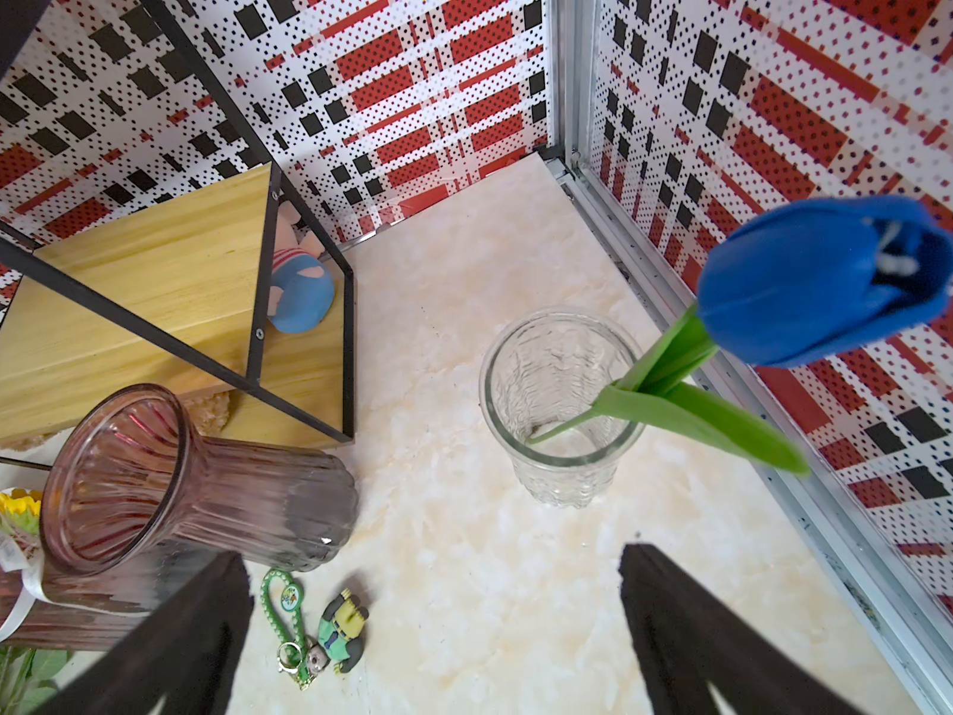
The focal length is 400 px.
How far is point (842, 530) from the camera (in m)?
0.310
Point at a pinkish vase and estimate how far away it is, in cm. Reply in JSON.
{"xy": [144, 482], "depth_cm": 26.3}
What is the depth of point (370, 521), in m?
0.388
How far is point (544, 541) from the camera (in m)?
0.340
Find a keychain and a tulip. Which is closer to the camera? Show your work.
Keychain: pixel (303, 659), depth ≈ 34.8 cm
Tulip: pixel (831, 274), depth ≈ 7.4 cm
Comparison: 7.4 < 34.8
Answer: tulip
